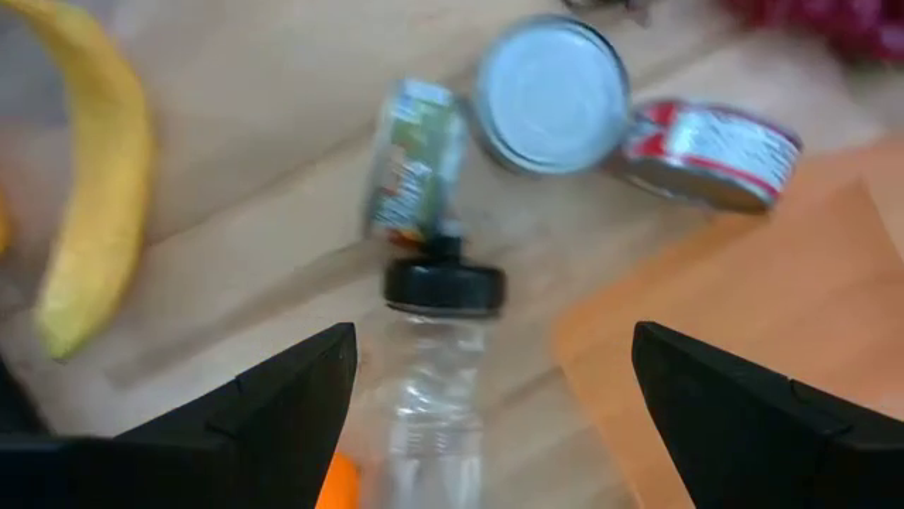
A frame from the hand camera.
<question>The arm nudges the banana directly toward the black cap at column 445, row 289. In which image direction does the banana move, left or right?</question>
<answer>Right.</answer>
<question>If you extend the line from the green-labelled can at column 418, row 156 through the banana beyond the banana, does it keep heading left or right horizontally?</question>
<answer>Left.</answer>
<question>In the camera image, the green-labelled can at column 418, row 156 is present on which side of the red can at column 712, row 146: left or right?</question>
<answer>Left.</answer>
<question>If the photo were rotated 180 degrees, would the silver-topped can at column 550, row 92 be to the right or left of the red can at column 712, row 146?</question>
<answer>Right.</answer>
